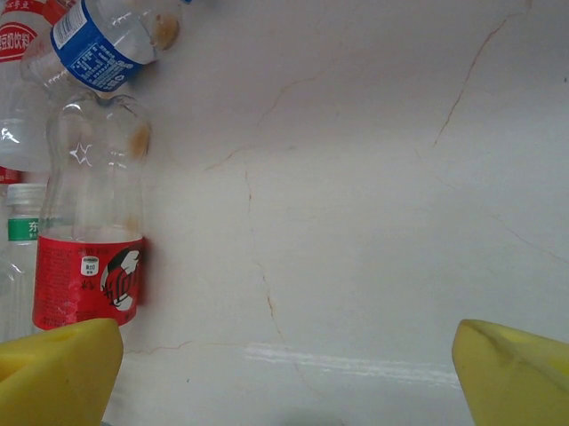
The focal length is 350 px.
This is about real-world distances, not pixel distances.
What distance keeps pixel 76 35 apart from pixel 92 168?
111mm

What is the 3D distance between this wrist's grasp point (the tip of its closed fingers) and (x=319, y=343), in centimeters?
14.0

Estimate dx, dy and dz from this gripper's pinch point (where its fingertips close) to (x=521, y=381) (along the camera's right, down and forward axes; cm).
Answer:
(4.6, 0.0, -2.5)

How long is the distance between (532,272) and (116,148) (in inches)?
12.15

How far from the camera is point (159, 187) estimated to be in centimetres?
28.0

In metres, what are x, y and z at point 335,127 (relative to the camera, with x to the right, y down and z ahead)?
(0.033, -0.053, 0.217)

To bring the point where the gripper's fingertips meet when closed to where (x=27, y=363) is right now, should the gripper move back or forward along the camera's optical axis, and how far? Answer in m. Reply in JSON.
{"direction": "back", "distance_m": 0.024}

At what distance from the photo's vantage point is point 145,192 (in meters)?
0.287

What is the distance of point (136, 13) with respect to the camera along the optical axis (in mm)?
234

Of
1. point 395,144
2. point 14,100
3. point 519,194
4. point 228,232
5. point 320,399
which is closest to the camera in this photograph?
point 519,194

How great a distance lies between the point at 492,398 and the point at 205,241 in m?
0.212

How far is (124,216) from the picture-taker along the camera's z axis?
0.297 metres

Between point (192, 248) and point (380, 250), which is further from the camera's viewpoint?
point (192, 248)

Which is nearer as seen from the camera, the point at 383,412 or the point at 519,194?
the point at 519,194

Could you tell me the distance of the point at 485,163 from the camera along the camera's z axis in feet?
0.597

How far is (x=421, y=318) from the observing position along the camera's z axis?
0.196 meters

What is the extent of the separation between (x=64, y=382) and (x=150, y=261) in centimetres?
22.2

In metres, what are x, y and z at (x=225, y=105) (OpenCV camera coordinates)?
(-0.041, -0.078, 0.252)

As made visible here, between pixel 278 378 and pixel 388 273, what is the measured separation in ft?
0.345

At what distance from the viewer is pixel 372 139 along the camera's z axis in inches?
8.16

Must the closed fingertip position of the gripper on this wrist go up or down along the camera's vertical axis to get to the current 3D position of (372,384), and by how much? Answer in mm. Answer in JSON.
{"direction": "down", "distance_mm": 70}

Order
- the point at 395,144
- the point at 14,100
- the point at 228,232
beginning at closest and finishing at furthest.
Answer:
the point at 395,144
the point at 228,232
the point at 14,100

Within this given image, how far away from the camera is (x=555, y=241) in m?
0.169

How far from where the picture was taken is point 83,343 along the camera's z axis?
0.258 ft

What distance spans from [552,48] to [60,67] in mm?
303

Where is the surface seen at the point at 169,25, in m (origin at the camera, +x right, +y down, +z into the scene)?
(-0.084, -0.140, 0.257)

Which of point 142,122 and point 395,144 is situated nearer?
point 395,144
